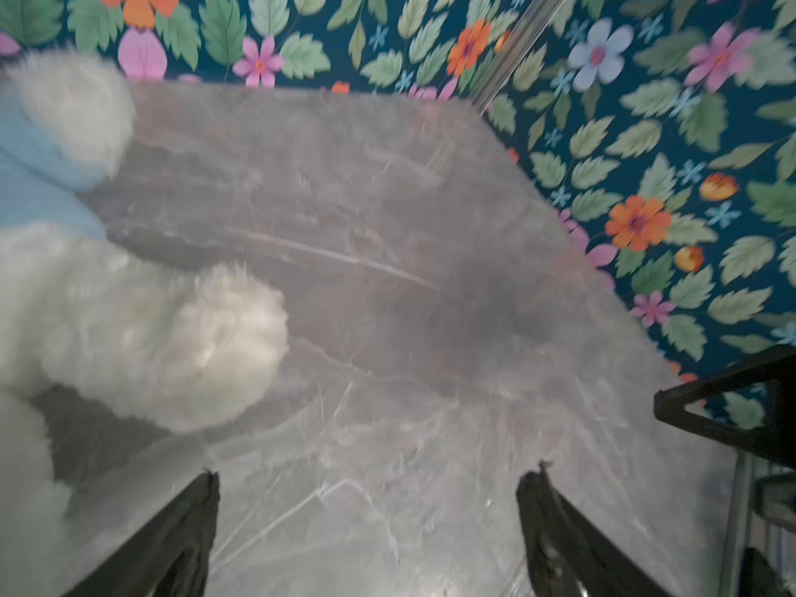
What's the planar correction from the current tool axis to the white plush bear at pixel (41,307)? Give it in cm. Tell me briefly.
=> It's 14.3 cm left and 2.2 cm up.
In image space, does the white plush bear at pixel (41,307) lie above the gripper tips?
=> Yes.
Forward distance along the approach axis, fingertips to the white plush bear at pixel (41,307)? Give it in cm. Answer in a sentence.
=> In the gripper's forward direction, the gap from the tips to the white plush bear at pixel (41,307) measures 6.3 cm.
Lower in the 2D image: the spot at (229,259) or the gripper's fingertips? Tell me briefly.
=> In the 2D image, the gripper's fingertips appear lower than the spot at (229,259).
